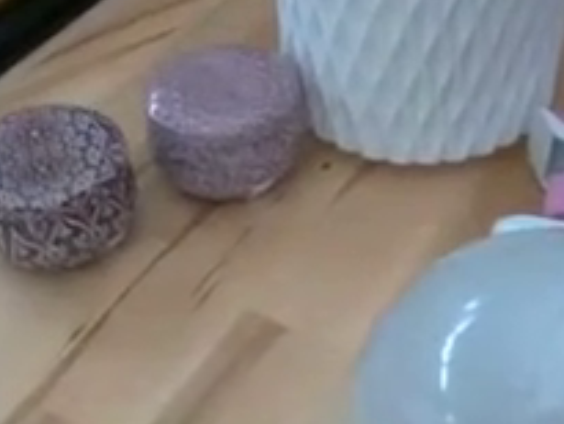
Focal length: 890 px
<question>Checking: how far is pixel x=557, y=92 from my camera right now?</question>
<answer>Around 41.3cm</answer>
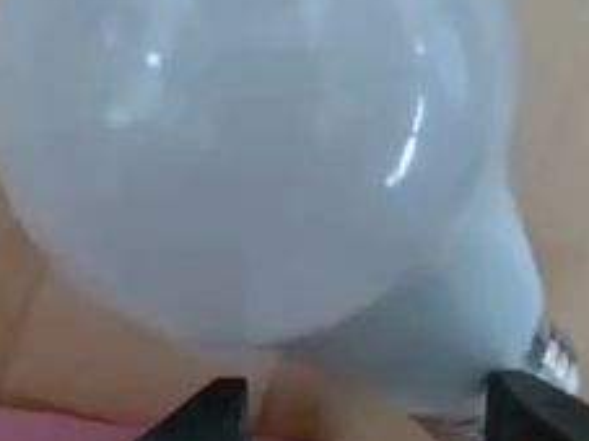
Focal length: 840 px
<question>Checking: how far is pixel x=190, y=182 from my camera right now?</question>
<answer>Around 8.2cm</answer>
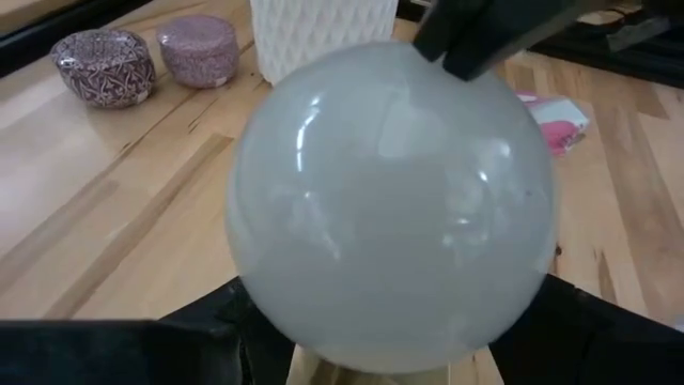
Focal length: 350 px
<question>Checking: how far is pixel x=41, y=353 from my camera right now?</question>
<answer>Around 3.6cm</answer>
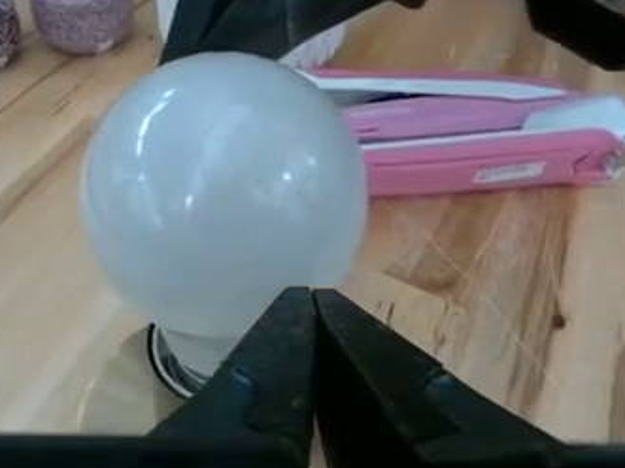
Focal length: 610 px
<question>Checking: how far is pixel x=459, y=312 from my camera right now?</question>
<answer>Around 27.6cm</answer>
